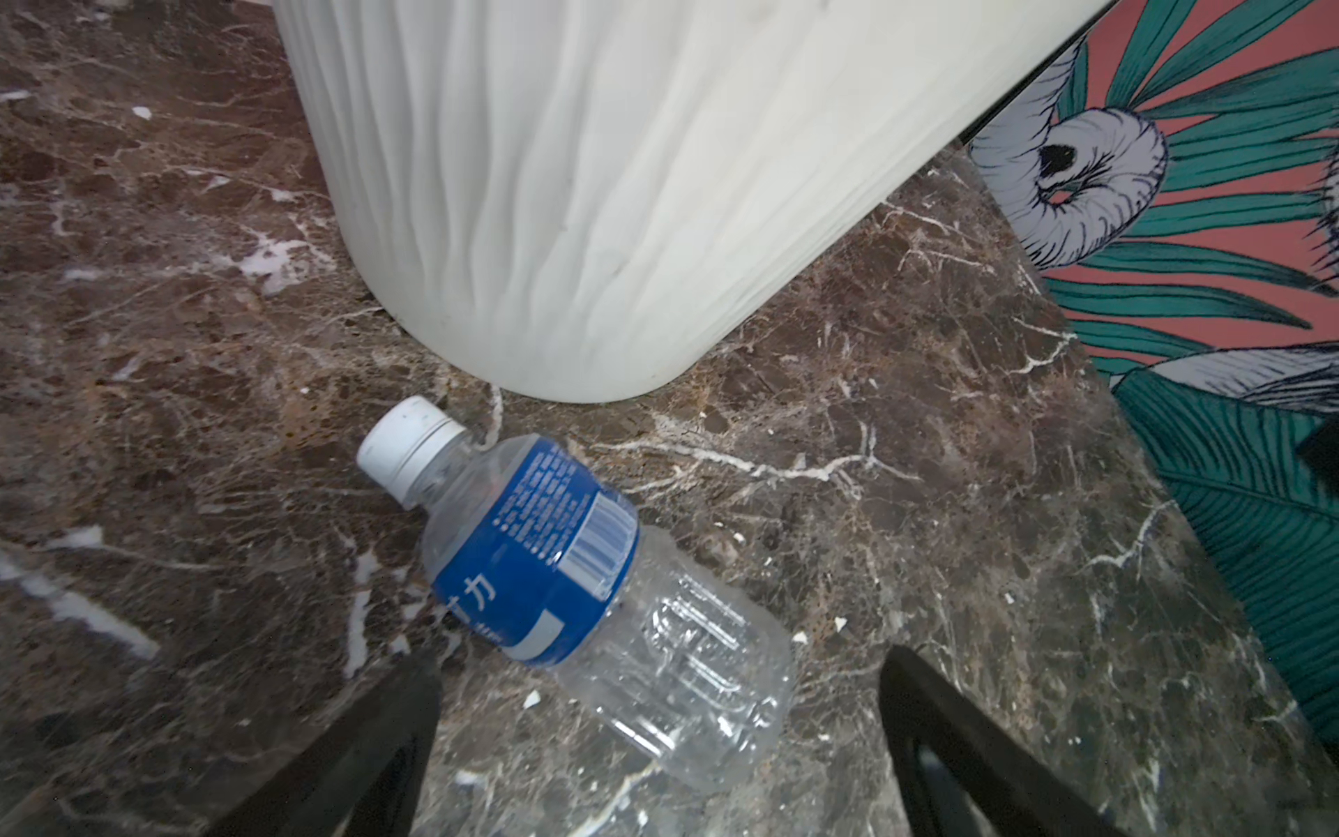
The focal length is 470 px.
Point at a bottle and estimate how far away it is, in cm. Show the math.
Position in the image: (583, 591)
Edges: (375, 425), (775, 744)
Apparent span = √((775 − 375)² + (744 − 425)²) = 512 px
Physical span ≈ 16.2 cm
Depth = focal length × physical span ÷ apparent span = 470 × 16.2 ÷ 512 = 14.9 cm
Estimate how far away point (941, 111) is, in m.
0.107
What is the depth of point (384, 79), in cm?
10.7
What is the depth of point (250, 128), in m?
0.220
